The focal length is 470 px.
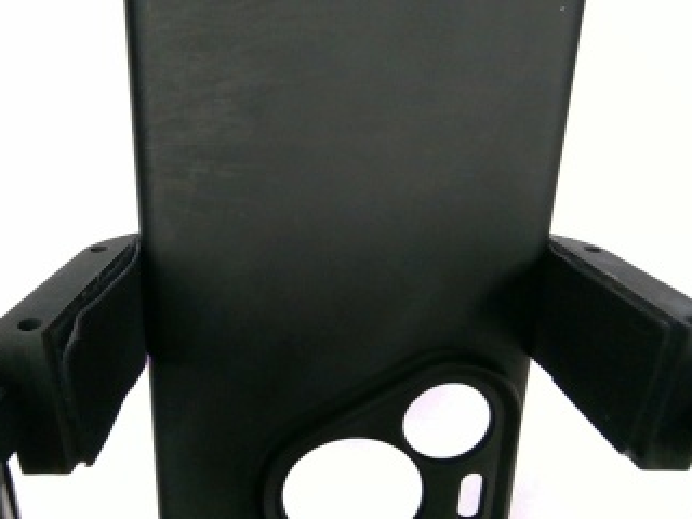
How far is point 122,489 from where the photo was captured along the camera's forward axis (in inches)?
6.97

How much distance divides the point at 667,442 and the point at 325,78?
0.072m

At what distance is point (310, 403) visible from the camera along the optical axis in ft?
0.281

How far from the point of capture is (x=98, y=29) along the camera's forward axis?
6.12 inches

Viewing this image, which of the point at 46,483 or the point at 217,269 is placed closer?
the point at 217,269

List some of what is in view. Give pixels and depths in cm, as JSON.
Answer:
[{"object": "case", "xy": [349, 195], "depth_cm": 7.6}]

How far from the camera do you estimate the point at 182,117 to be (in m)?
0.071

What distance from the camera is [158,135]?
71 mm

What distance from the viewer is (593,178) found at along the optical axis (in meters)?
0.183

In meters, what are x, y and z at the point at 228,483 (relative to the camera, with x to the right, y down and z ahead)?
(-0.023, 0.044, 0.091)

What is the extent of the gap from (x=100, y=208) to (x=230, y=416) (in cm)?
11.4

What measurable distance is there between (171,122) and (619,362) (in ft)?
0.252

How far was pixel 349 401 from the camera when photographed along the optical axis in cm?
8.6

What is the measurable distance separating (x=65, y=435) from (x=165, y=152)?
0.144 ft

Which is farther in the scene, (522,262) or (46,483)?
(46,483)

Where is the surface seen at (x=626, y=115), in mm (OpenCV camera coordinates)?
(103, -53, 181)

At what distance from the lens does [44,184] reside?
16.0cm
